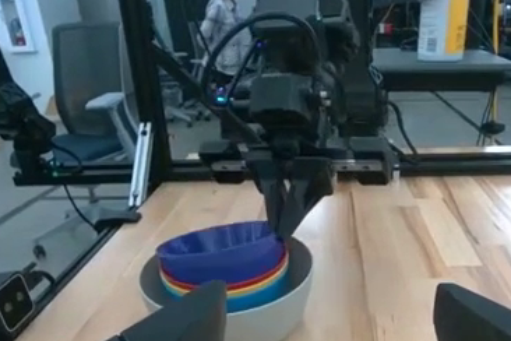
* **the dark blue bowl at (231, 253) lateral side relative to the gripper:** left
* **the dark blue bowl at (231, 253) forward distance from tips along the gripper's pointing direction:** 242 millimeters
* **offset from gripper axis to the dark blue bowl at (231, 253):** left 64 millimeters / down 99 millimeters
